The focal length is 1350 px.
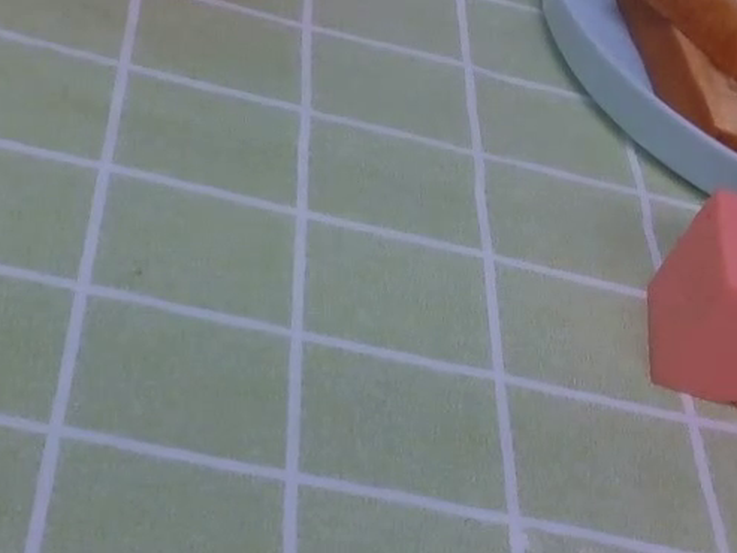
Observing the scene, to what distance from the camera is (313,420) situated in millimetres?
276

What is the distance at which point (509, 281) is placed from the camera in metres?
0.328

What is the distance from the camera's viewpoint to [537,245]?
34.1 centimetres

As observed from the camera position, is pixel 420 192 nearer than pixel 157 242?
No

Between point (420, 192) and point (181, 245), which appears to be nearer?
point (181, 245)

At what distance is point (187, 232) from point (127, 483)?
7.2 cm

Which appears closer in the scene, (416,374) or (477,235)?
(416,374)

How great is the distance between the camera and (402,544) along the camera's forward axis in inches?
10.31

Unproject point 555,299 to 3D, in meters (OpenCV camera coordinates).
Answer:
(0.045, 0.006, 0.329)

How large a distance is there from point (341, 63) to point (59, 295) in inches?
4.88

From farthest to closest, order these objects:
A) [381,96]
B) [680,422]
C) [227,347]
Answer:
[381,96] → [680,422] → [227,347]

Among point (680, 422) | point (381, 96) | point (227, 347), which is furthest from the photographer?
point (381, 96)

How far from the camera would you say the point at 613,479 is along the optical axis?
0.294 m

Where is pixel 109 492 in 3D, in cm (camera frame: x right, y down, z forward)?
(-4.8, 4.0, 24.6)

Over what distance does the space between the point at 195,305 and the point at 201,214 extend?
29 mm

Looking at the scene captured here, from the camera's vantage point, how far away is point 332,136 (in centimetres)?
34.4

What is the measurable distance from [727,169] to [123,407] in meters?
0.187

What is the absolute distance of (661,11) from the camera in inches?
15.82

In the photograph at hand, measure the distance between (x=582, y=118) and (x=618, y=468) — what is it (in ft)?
0.412

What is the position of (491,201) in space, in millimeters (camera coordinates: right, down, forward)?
(31, -19, 347)

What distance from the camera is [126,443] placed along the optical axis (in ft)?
0.838

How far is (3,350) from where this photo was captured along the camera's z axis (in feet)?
0.857

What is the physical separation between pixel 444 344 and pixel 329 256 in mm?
34
